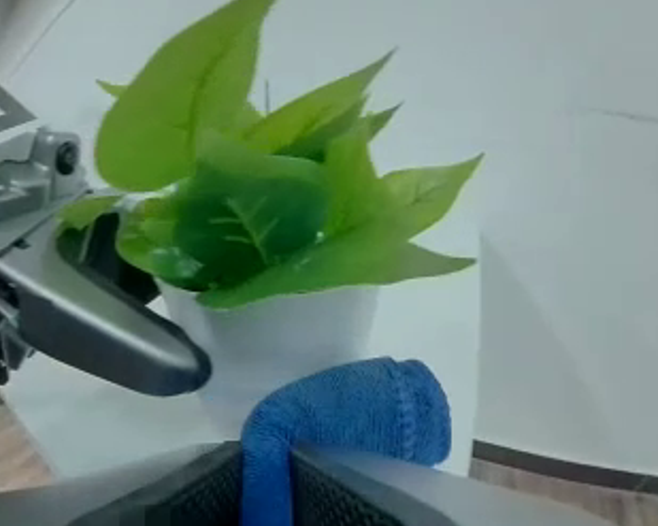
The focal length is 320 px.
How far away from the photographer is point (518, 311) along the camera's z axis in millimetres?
840

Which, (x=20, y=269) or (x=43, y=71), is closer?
(x=20, y=269)

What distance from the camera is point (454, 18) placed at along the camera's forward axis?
2.314ft

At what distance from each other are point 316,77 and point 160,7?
83.2cm

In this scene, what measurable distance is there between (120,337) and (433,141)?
2.864 feet

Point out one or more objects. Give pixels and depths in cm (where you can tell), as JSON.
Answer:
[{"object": "white pot", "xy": [284, 341]}, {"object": "blue cloth", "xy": [284, 482], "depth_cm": 9.0}]

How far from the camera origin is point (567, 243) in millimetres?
740

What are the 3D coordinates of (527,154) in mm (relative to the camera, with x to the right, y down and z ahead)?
(487, -267, 734)

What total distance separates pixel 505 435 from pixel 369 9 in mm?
1349

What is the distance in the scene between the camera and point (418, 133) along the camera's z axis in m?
0.834

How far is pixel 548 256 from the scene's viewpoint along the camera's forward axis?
77.0 cm

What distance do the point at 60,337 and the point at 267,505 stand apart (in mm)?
106

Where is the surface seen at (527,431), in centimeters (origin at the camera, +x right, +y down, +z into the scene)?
(65.8, 52.6, 90.6)

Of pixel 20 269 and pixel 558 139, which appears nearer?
pixel 20 269

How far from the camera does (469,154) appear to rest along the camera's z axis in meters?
0.795

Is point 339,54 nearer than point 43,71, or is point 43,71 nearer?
point 339,54

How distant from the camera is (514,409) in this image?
0.913m

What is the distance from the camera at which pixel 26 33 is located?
5.308 feet
